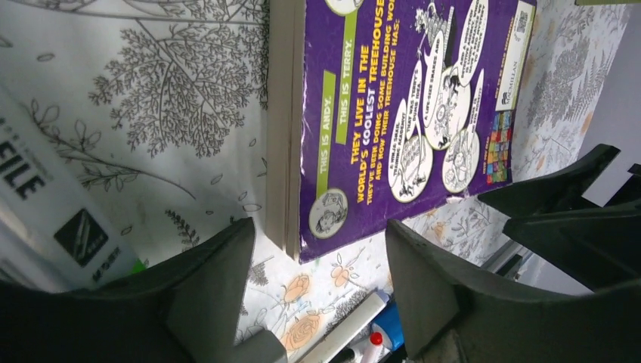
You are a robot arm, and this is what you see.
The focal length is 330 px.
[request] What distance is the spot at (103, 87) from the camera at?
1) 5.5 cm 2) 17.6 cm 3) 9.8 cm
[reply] 3)
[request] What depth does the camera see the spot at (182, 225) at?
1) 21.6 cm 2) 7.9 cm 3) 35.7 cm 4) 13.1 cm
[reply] 4)
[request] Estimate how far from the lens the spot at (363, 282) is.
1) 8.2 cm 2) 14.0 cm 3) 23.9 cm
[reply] 3)
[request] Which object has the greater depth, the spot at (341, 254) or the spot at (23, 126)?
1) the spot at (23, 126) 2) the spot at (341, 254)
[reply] 2)
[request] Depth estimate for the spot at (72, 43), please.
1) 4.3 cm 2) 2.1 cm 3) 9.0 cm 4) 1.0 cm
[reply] 3)
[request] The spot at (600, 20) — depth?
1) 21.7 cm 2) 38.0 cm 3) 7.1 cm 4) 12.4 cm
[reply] 2)
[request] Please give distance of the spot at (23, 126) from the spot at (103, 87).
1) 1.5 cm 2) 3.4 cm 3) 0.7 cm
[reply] 2)
